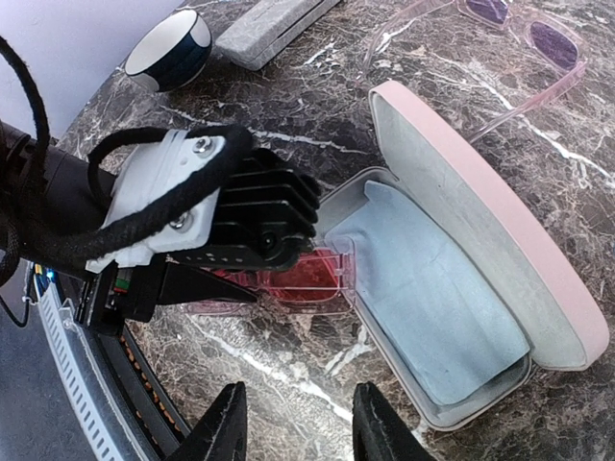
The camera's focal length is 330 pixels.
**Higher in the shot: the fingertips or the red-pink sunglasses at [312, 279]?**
the red-pink sunglasses at [312, 279]

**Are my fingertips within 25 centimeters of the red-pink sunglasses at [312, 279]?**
yep

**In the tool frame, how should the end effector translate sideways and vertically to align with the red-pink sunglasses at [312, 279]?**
right by 0.8 centimeters, down by 3.4 centimeters

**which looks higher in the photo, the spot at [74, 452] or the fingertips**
the fingertips

